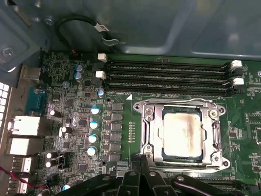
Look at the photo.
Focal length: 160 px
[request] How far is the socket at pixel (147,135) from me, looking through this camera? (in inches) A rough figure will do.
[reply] 7
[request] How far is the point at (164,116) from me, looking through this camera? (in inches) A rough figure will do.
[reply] 7
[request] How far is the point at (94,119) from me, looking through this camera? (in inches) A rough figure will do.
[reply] 7
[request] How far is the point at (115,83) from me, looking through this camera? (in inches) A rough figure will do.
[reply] 7
